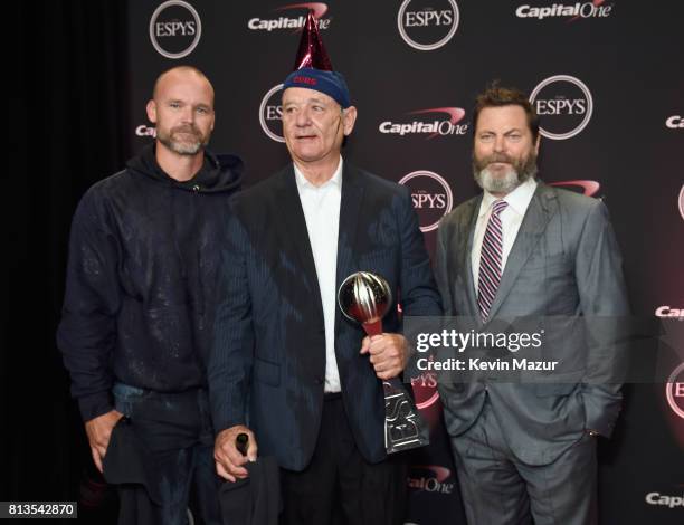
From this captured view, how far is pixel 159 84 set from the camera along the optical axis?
286 centimetres

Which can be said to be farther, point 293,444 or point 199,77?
point 199,77

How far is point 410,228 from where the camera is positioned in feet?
7.82

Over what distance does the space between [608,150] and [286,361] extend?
2048mm

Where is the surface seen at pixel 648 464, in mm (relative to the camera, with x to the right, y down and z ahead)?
(1443, 949, 3553)

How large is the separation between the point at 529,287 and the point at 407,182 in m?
1.34

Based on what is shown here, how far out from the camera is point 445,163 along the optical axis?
3.72m

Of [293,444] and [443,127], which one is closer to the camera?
[293,444]

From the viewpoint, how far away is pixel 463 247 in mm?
2738

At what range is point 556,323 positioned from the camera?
257 centimetres

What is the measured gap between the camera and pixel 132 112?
4.04 metres

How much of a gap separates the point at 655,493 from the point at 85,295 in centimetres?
272

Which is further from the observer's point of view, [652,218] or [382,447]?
[652,218]

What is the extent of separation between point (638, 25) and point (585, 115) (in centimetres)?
46

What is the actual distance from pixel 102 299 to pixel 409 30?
2.01 m

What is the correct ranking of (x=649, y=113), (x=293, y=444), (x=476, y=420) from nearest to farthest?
(x=293, y=444)
(x=476, y=420)
(x=649, y=113)

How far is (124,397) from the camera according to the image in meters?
2.74

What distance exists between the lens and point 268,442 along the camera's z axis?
7.50 feet

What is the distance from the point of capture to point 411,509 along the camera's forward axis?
389 cm

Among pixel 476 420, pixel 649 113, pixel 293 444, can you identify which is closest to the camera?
pixel 293 444

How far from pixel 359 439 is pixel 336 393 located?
151 millimetres

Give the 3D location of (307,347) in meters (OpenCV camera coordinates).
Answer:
(-0.10, 0.25, 2.24)

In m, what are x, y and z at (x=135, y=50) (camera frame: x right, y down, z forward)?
(-1.10, -1.13, 4.04)
